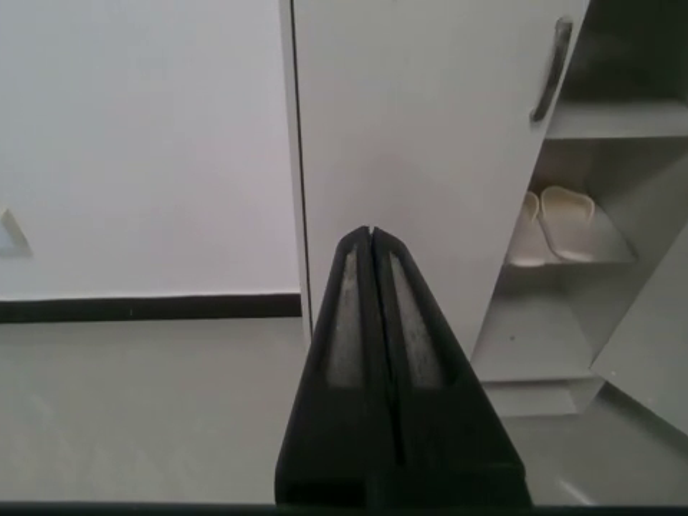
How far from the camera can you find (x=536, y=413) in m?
1.001

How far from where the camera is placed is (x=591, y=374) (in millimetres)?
905

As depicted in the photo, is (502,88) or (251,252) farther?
(251,252)

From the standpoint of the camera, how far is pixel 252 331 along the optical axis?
112.7 centimetres

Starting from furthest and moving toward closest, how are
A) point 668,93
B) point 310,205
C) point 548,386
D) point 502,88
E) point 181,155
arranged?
point 548,386 > point 181,155 > point 668,93 > point 310,205 > point 502,88

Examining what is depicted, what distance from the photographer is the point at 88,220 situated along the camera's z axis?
3.097 ft

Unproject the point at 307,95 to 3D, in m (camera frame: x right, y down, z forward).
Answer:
(-0.038, -0.165, 0.478)

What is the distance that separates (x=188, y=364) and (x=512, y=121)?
86.4 centimetres

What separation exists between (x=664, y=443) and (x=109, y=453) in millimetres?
1147

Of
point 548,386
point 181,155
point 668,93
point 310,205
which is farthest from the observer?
point 548,386

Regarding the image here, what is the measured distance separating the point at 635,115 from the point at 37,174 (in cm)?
100.5

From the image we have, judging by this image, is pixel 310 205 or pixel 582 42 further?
pixel 582 42

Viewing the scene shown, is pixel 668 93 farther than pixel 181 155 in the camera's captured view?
No

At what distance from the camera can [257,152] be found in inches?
34.05

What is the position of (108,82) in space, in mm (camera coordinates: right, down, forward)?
(-390, -290, 764)

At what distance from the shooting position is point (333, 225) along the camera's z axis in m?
0.597

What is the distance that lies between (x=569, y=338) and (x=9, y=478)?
1145 mm

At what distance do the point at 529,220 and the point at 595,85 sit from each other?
0.756 feet

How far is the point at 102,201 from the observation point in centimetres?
91.6

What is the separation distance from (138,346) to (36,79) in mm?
604

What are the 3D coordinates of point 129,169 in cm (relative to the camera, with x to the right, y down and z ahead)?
(-40.5, -16.6, 87.3)

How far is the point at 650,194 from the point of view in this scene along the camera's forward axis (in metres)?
0.760

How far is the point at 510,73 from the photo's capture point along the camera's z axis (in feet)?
1.574
